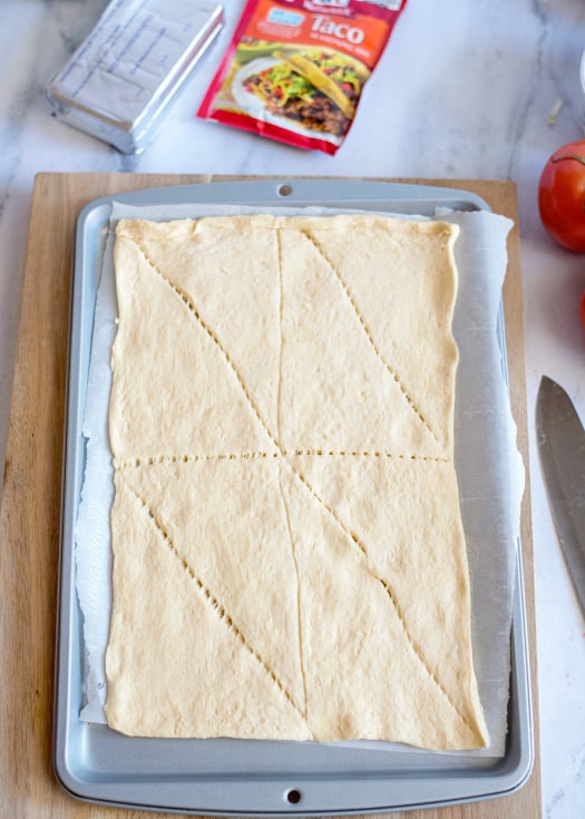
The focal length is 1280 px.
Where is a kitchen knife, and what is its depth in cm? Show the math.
Position in the image: (563, 474)
Opposite edges: (549, 378), (583, 612)
Apparent span = √((583 - 549)² + (612 - 378)²) = 236 px
Real span ≈ 15.1 cm
Distance = focal length × real span / apparent span = 1280 × 15.1 / 236 = 81.9 cm
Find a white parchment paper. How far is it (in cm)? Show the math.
Position in the image: (473, 461)
Opposite edges: (85, 475), (517, 452)
Apparent span = √((517 - 85)² + (475 - 452)²) = 433 px
Real span ≈ 26.6 cm
Distance = focal length × real span / apparent span = 1280 × 26.6 / 433 = 78.6 cm
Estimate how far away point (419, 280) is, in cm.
82.7
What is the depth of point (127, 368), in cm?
81.1
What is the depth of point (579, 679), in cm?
78.7
